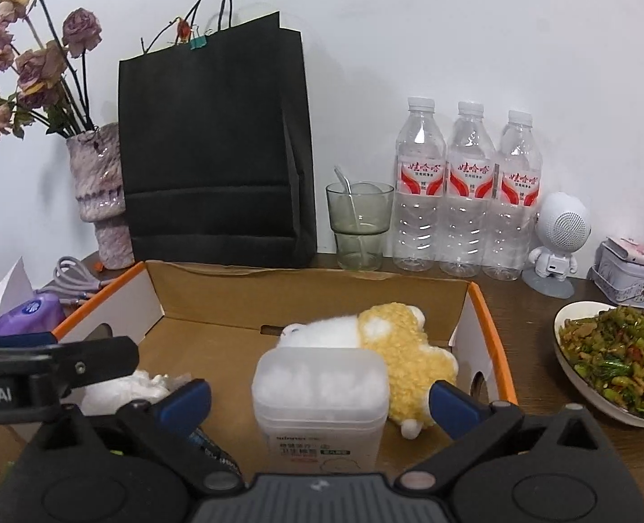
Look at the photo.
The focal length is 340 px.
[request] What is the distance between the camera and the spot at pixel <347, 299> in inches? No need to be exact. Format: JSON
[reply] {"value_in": 11}
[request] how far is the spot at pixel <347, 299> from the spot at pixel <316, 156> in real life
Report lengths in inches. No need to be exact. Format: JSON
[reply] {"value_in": 10}
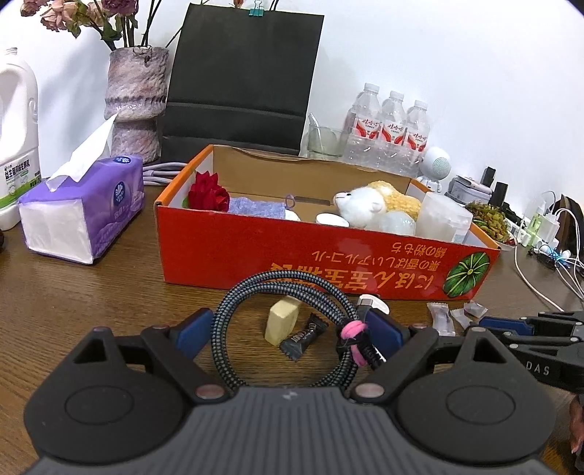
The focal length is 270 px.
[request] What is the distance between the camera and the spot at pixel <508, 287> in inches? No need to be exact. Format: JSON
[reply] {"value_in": 12}
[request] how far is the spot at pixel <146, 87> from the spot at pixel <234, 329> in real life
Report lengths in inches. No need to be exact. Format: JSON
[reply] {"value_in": 18}
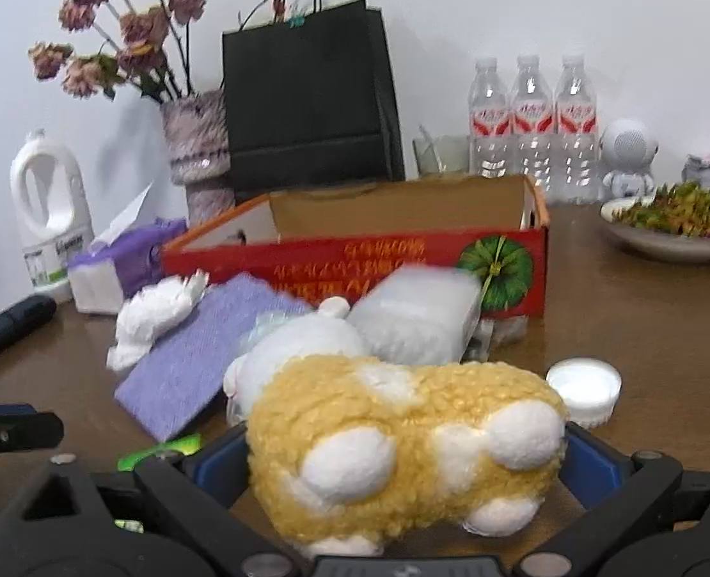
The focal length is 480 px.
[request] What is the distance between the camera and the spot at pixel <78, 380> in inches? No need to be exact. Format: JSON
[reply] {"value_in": 14}
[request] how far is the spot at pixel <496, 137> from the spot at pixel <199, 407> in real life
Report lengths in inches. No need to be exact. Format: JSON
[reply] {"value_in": 22}
